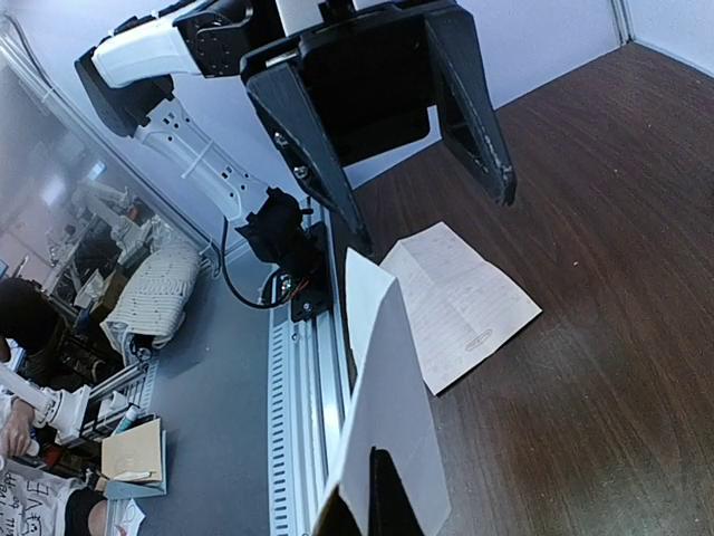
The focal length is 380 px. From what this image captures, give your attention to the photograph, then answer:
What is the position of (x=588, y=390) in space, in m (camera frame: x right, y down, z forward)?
(0.200, 0.110, 0.282)

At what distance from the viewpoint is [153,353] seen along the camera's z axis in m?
0.722

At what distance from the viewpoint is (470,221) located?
48.6cm

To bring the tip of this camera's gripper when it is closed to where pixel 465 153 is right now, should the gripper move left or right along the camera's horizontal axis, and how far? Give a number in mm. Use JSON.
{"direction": "right", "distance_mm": 42}

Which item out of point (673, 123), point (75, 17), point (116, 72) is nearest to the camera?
point (116, 72)

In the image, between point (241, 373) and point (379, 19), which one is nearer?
point (379, 19)

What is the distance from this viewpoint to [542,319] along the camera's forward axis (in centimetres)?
34.9

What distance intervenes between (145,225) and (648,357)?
58.77 inches

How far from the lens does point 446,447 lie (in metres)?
0.324

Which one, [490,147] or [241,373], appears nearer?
[490,147]

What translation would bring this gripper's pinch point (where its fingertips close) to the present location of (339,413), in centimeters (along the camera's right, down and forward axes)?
(-2.8, 11.4, 31.7)

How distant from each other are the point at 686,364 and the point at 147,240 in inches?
56.29

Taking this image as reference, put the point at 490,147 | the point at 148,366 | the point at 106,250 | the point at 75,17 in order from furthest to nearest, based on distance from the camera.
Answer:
the point at 106,250
the point at 148,366
the point at 75,17
the point at 490,147

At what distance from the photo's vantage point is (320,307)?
0.523 metres

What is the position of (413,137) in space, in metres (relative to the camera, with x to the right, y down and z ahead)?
(0.026, -0.064, 0.183)

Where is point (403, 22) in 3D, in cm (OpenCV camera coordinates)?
(1.6, -9.7, 13.0)

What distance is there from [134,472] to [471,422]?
55.8 centimetres

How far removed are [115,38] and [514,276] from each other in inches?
19.50

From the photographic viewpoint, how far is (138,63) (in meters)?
0.278

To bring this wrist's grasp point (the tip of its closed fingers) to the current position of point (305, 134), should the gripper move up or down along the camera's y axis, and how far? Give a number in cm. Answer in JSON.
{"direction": "up", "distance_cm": 9.9}

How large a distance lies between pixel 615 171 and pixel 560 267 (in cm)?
16.3

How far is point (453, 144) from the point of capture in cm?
16.4

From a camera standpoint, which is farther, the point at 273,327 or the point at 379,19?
the point at 273,327

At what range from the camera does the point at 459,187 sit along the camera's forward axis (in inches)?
21.17

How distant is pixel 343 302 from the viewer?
20.48 inches

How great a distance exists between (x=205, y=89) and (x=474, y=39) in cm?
60.5

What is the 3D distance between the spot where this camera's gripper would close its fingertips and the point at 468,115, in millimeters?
116
